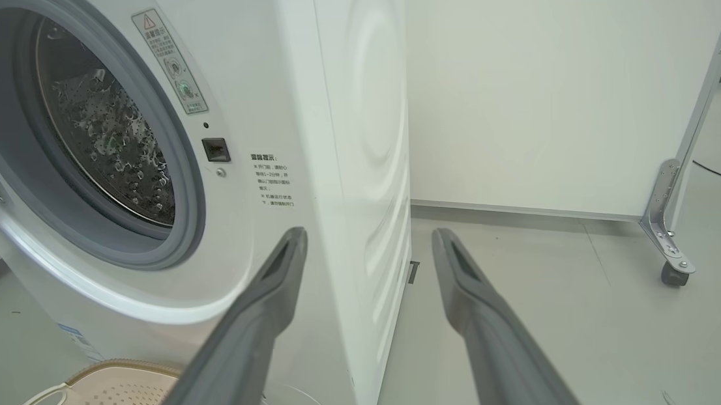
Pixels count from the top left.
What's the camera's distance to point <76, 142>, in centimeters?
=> 45.5 centimeters
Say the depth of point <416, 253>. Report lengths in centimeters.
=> 88.9 centimeters
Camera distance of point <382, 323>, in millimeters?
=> 522 millimeters
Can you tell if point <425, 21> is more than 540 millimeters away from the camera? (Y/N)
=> Y
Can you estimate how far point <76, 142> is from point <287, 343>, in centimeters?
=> 42.6 centimeters
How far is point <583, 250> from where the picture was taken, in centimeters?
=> 83.8 centimeters
